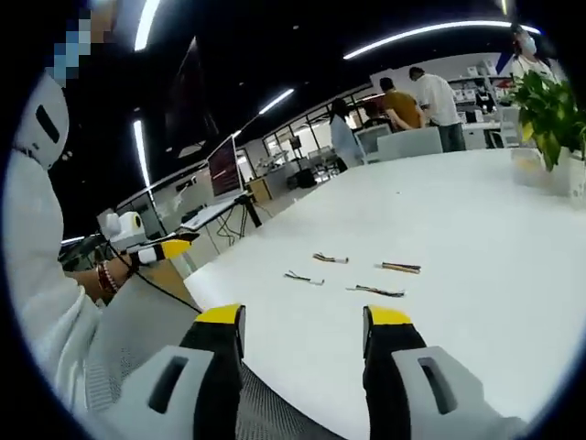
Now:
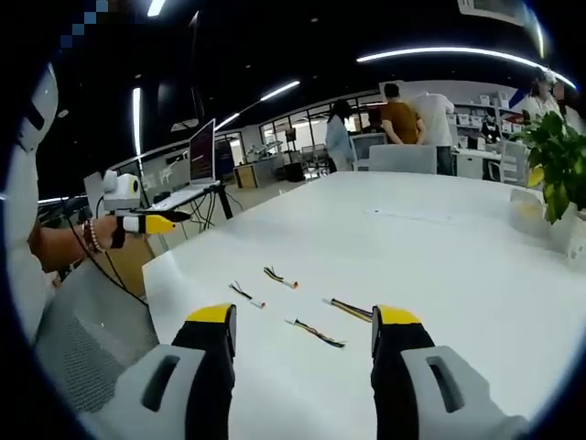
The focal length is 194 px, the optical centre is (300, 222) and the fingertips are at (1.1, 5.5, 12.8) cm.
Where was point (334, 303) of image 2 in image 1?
[385, 266]
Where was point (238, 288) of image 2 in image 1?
[293, 275]
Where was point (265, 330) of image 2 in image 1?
[328, 299]
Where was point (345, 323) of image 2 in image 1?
[400, 278]
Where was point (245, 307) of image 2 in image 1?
[304, 288]
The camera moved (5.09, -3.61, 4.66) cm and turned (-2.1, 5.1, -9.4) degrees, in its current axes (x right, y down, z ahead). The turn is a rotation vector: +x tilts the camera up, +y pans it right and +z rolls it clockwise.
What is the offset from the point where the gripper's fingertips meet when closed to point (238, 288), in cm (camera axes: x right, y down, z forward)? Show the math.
In image 1: (293, 275)
Lens distortion: too large to triangulate
Depth ≈ 32.8 cm
Right of the camera ≈ -11.3 cm
Down from the camera ≈ 12.0 cm
From the fingertips = (right, down, depth) − fingertips = (-11.3, 12.0, 32.8) − (1.1, 5.5, 12.8) = (-12.4, 6.5, 20.0) cm
Would the fingertips close on that exact spot? no
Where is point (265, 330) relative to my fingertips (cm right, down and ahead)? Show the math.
In image 1: (328, 299)
Lens distortion: too large to triangulate
Depth ≈ 23.3 cm
Right of the camera ≈ -4.8 cm
Down from the camera ≈ 14.8 cm
From the fingertips = (right, down, depth) − fingertips = (-4.8, 14.8, 23.3) − (1.1, 5.5, 12.8) = (-5.9, 9.3, 10.5) cm
Would the fingertips close on that exact spot? no
